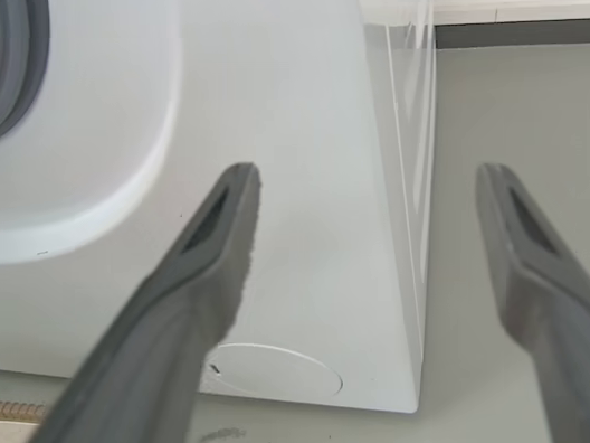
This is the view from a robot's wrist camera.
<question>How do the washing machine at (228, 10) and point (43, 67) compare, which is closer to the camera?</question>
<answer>The washing machine at (228, 10) is nearer.</answer>
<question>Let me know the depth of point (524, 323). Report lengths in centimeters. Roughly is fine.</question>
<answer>Around 8 cm.</answer>
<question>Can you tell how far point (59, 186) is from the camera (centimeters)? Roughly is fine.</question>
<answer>I'd estimate 36 cm.</answer>
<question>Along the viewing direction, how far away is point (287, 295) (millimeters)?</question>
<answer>It's 362 mm away.</answer>
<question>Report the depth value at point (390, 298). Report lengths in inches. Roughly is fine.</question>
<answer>I'd estimate 13 in.</answer>
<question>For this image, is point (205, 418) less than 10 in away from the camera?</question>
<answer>No</answer>
